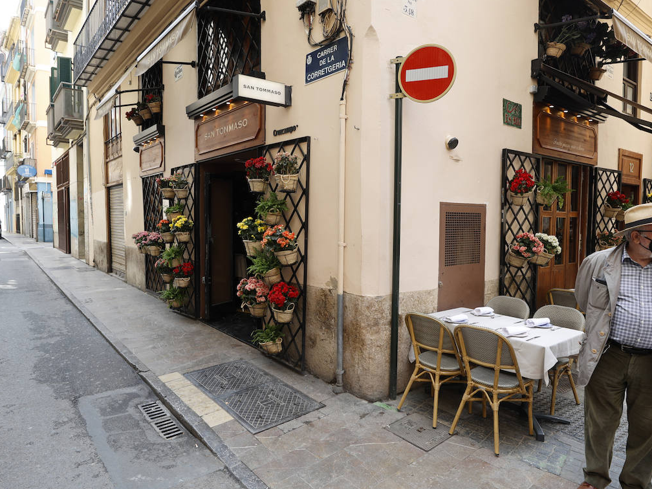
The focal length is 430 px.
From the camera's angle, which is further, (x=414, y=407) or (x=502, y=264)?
(x=502, y=264)

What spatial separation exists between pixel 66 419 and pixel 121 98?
9871 mm

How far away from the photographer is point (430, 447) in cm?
387

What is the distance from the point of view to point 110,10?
414 inches

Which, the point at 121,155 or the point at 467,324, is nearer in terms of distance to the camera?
the point at 467,324

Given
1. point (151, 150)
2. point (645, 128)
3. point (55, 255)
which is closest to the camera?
point (645, 128)

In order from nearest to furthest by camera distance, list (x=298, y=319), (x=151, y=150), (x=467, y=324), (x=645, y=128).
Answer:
(x=467, y=324), (x=298, y=319), (x=645, y=128), (x=151, y=150)

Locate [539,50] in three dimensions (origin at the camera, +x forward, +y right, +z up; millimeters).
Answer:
(6888, 3359, 3070)

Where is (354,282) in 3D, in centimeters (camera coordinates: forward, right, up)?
(482, 31, -42)

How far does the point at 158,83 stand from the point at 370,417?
8922 millimetres

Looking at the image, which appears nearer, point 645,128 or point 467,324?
point 467,324

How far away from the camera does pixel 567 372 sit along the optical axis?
4758 millimetres

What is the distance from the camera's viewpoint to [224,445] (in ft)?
12.5

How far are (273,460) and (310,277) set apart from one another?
7.67ft

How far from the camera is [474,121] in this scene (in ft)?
18.8

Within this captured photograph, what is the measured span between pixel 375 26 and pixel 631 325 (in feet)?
11.9

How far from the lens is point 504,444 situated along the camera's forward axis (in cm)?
396

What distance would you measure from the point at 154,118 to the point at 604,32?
897 cm

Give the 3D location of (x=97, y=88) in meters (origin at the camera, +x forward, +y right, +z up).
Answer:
(13.49, -7.43, 5.07)

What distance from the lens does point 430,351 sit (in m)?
4.76

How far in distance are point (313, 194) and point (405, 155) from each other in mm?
1216

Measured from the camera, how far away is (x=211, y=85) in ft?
25.4

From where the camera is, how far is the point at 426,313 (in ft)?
17.2
